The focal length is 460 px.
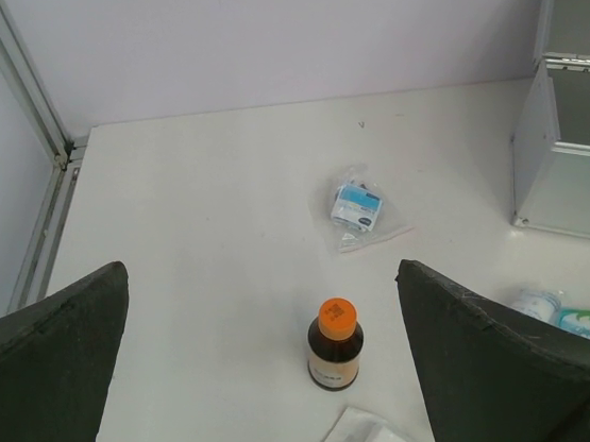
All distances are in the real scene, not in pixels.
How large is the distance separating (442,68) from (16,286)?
2.111 feet

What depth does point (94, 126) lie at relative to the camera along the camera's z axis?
664mm

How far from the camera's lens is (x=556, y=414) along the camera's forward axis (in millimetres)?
71

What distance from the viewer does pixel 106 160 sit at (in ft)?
2.009

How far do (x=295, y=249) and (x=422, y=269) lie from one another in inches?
14.75

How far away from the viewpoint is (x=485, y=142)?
24.38 inches

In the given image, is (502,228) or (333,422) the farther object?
(502,228)

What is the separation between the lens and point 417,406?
393 mm

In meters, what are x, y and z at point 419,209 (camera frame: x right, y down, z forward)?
(0.143, -0.013, 0.541)

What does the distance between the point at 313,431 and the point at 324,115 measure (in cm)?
43.6

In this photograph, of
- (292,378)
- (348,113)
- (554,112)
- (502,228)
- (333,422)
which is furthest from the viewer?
(348,113)

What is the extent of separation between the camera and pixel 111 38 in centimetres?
57.5

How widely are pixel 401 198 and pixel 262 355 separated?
25.5 centimetres

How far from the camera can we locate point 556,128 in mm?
455

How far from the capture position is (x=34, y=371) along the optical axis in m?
0.087

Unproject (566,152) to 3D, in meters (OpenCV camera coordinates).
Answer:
(0.251, -0.064, 0.436)

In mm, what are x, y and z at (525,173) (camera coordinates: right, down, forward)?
(251, -52, 513)

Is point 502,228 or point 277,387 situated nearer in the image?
point 277,387

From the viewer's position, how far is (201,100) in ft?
2.175

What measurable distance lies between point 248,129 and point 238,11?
0.509ft

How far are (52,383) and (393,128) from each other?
0.603 m

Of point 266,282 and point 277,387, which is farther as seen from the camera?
point 266,282

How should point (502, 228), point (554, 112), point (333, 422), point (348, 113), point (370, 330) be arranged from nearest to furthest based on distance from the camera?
point (333, 422) < point (370, 330) < point (554, 112) < point (502, 228) < point (348, 113)
